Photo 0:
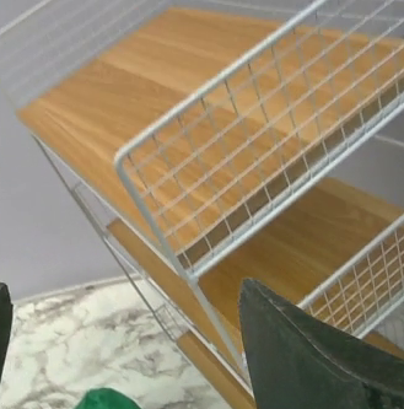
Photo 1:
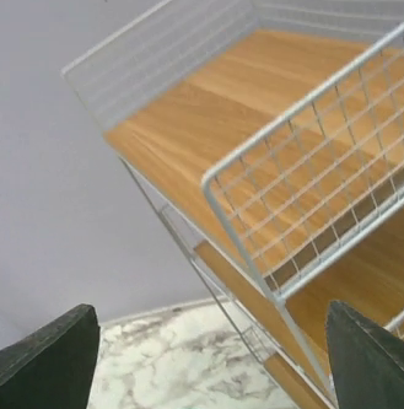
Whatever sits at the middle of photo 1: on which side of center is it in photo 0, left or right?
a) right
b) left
b
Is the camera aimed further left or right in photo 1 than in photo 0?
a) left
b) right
a
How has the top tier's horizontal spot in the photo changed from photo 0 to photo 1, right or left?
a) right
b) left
a
